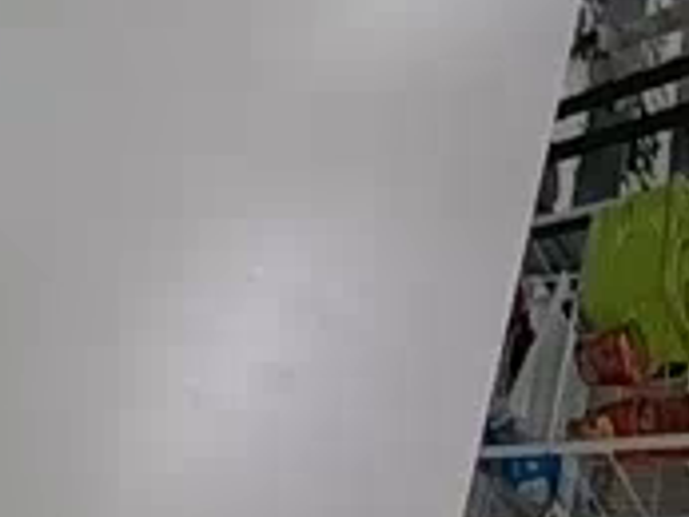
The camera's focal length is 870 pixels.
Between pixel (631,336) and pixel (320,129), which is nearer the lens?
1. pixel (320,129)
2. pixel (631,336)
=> 1.
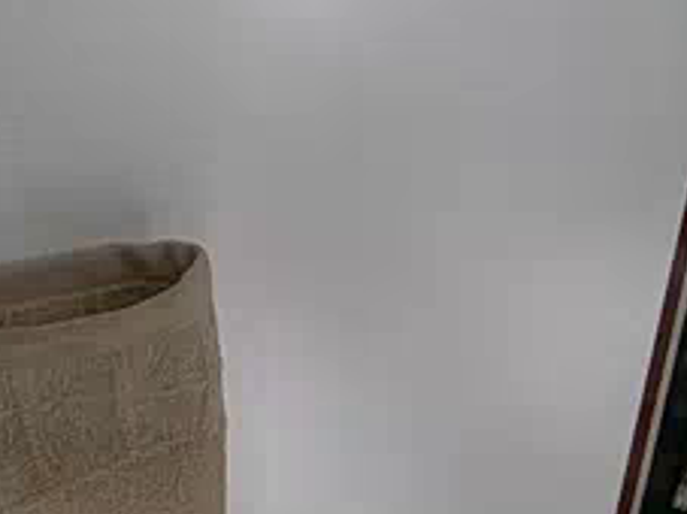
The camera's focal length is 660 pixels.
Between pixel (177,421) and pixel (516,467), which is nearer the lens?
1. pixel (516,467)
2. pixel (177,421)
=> 2.
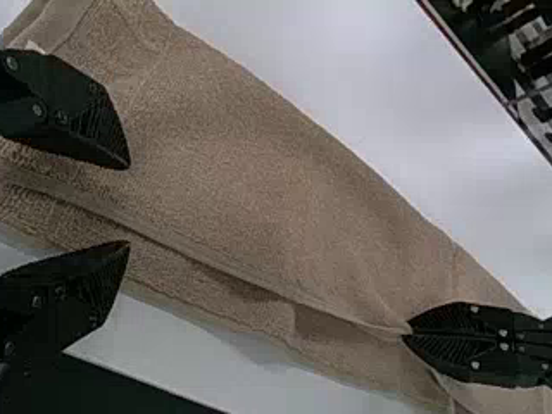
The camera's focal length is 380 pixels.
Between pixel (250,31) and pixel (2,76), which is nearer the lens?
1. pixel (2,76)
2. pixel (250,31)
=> 1.
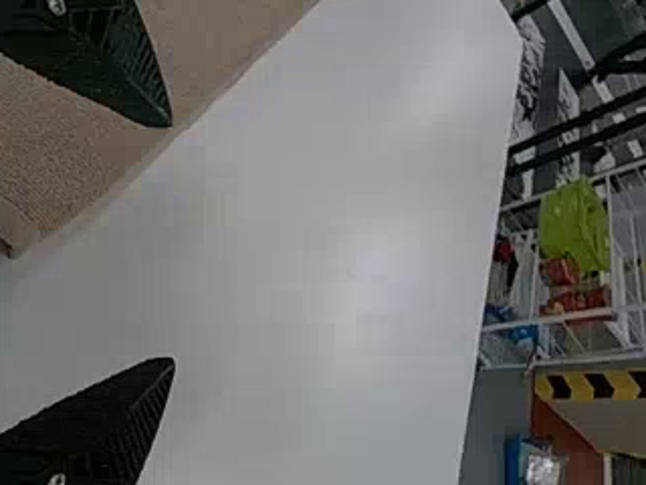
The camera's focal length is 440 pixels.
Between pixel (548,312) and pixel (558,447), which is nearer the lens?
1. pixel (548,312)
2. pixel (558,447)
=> 1.
